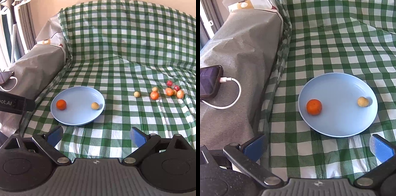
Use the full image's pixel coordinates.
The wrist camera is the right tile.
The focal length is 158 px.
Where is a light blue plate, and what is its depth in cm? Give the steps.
Location: (338, 125)
Edges: (298, 103), (377, 106)
Apparent span = √((377 − 298)² + (106 − 103)²) = 79 px
Physical span ≈ 19.9 cm
Depth = focal length × physical span ÷ apparent span = 158 × 19.9 ÷ 79 = 39.8 cm
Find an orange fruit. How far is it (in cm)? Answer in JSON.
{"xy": [314, 107], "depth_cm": 36.9}
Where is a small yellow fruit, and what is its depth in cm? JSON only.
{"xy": [362, 101], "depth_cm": 38.2}
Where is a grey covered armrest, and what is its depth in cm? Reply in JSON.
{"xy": [240, 45], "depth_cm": 33.8}
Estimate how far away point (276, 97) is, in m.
0.42
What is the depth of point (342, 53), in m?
0.54
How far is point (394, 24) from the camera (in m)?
0.63
